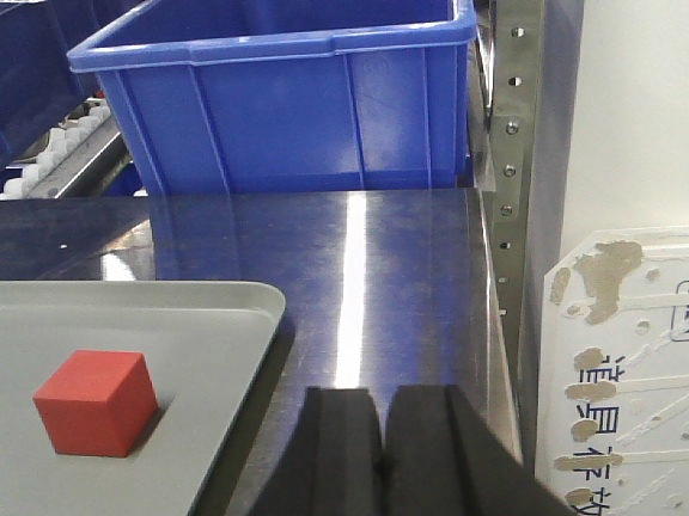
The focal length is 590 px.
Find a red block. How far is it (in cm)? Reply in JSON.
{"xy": [95, 404], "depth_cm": 26.2}
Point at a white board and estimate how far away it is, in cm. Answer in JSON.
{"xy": [652, 381], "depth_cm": 88.2}
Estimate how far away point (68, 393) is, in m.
0.267
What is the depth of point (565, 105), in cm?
70.9
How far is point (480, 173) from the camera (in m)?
0.572
